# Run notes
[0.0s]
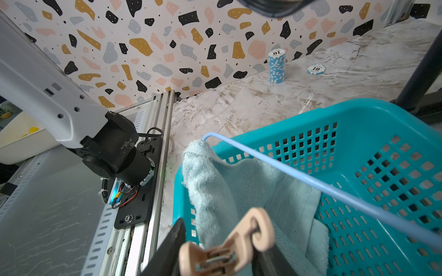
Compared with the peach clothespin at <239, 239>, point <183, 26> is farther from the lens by 37 centimetres.
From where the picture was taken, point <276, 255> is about 6 centimetres away.
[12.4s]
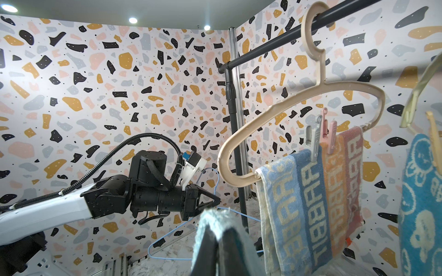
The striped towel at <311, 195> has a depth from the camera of 25 centimetres.
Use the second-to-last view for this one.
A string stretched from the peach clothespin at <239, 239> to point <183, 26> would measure 51 centimetres.
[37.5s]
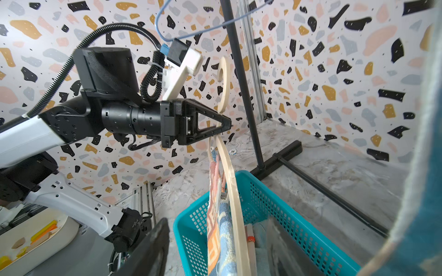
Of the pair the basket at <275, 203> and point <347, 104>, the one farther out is point <347, 104>.
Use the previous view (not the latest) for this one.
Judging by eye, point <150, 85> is 72 centimetres from the camera.
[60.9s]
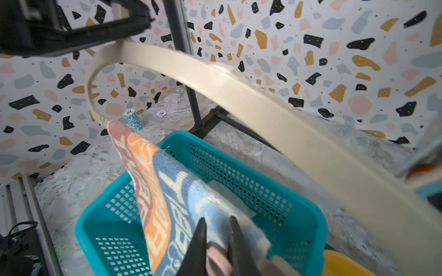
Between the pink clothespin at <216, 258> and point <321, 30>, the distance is 55 centimetres.
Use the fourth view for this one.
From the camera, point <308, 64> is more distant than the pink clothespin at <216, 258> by 40 centimetres.
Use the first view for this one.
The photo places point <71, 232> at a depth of 32 centimetres.
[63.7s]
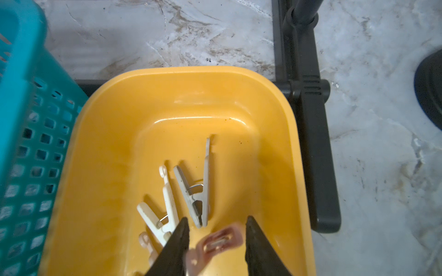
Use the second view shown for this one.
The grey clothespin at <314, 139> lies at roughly 25 centimetres from the camera.
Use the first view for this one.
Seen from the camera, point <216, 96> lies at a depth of 46 centimetres.
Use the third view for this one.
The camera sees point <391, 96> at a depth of 42 centimetres.
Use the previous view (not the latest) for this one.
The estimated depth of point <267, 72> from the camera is 58 centimetres.
